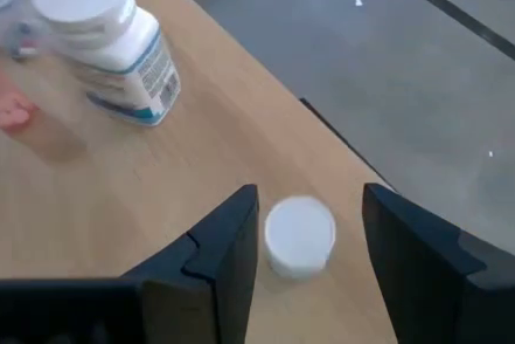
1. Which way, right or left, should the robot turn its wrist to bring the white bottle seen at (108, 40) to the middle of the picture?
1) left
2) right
1)
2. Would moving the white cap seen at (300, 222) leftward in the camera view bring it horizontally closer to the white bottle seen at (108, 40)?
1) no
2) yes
2)
